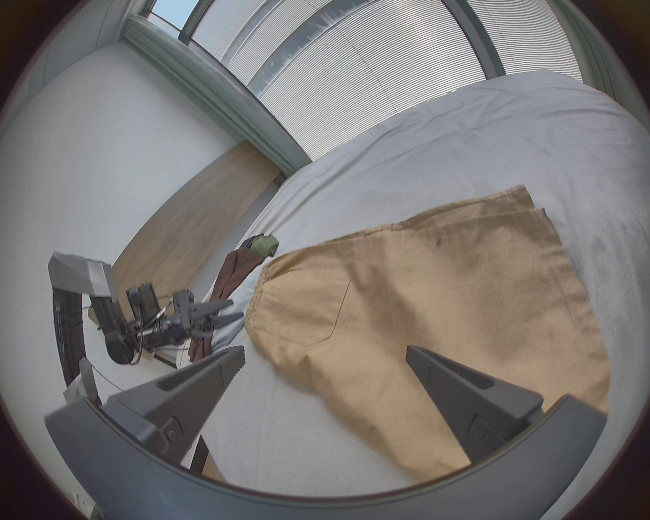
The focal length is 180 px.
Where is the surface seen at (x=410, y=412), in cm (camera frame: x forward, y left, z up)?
(10.4, -6.8, -12.0)

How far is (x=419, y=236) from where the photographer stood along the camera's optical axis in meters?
0.207

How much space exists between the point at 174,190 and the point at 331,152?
97.9 cm

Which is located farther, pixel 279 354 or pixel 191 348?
pixel 191 348

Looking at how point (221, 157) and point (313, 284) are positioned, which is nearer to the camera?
point (313, 284)

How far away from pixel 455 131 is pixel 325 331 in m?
0.524

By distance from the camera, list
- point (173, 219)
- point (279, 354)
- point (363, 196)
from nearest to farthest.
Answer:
point (279, 354)
point (363, 196)
point (173, 219)

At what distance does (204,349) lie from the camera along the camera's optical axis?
39.5cm

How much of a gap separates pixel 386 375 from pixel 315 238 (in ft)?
1.057

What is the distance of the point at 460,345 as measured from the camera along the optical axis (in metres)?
0.119

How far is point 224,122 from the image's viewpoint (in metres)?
1.011

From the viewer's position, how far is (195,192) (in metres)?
0.843

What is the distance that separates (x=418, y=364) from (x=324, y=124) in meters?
1.353

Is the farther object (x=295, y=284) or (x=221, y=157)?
(x=221, y=157)

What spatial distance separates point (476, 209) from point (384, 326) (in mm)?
178

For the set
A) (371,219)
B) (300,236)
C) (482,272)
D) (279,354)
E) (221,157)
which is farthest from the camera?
(221,157)

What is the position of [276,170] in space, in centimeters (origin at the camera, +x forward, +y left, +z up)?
(128.7, 38.9, 72.2)

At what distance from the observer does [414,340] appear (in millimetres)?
144

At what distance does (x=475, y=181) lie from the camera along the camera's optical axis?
19.9 centimetres

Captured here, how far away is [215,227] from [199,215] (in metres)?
0.111

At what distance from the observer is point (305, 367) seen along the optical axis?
0.174 meters

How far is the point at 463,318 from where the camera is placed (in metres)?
0.131

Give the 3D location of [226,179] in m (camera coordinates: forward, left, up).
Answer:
(0.995, 0.643, 0.530)
